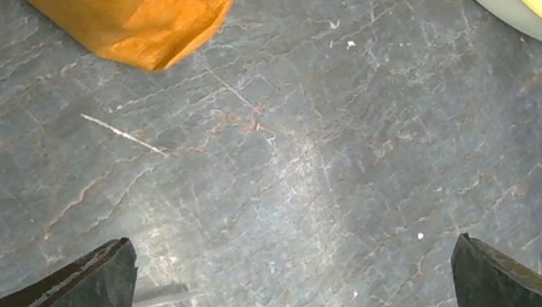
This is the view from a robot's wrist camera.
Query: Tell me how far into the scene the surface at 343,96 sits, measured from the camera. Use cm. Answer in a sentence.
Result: Seen from the camera, the surface at 343,96 lies at a depth of 52 cm.
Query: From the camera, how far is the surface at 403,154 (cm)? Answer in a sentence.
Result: The camera is separated from the surface at 403,154 by 56 cm.
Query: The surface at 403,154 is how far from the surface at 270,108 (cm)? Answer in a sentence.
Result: From the surface at 270,108 to the surface at 403,154 it is 16 cm.
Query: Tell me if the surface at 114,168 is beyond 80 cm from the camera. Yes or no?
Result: No
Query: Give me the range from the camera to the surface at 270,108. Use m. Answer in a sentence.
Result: From the viewpoint of this photo, the surface at 270,108 is 0.48 m away.
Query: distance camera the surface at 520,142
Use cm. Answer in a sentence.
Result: The surface at 520,142 lies at roughly 66 cm from the camera.
